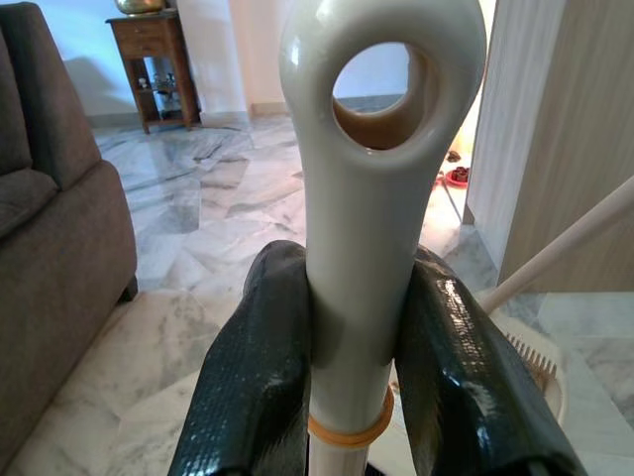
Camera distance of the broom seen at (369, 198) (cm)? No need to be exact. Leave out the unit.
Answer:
6
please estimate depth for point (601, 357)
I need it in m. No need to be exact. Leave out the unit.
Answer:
1.00
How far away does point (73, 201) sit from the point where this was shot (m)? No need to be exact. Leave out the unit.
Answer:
0.94
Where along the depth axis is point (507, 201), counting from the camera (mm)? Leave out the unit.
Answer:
1109
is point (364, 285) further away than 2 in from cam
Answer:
Yes.
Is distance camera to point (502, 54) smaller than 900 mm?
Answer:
No.
